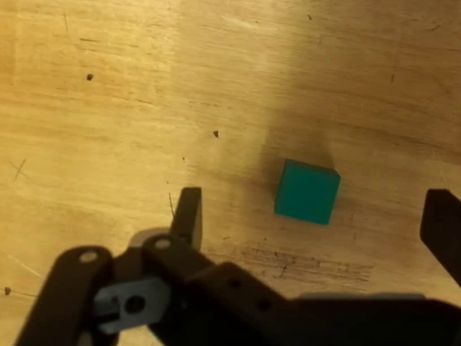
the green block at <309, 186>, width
3.5 centimeters
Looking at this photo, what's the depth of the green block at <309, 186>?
25.3 centimeters
